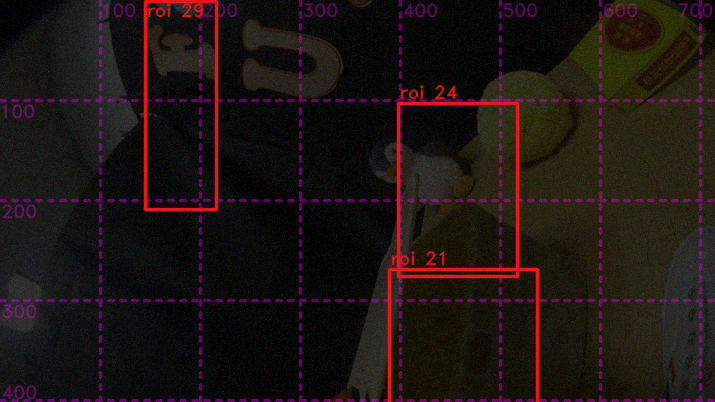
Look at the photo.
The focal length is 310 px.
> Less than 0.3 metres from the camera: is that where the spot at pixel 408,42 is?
Nope.
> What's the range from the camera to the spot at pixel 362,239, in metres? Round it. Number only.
1.10
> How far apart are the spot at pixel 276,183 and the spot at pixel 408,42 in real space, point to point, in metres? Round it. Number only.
0.73
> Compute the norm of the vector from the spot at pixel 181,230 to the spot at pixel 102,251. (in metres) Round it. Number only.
0.35
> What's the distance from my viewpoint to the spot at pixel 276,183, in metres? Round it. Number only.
1.11
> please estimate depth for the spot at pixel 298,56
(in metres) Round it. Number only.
0.73
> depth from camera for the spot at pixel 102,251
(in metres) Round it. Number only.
0.83
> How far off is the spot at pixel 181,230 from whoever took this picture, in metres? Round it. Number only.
0.95
